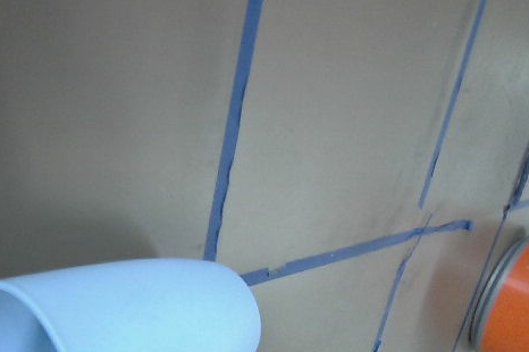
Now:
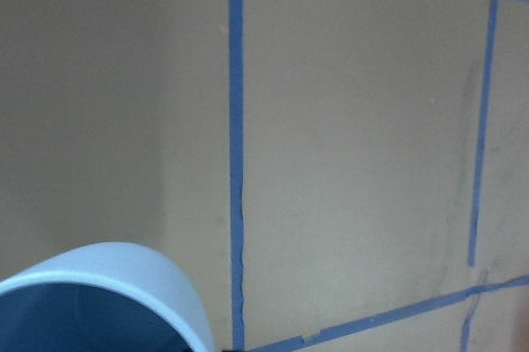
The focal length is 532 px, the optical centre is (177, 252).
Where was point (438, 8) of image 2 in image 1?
out of view
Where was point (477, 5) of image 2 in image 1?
out of view
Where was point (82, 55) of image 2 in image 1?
out of view
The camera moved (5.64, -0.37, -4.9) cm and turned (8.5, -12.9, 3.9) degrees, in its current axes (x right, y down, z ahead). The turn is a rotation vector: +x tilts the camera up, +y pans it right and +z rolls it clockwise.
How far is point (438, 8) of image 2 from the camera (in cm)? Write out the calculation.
Same point in image 1: out of view, so can't triangulate
Depth ≈ 37.0 cm
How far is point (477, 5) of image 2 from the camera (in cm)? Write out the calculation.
Same point in image 1: out of view, so can't triangulate
Depth ≈ 39.1 cm
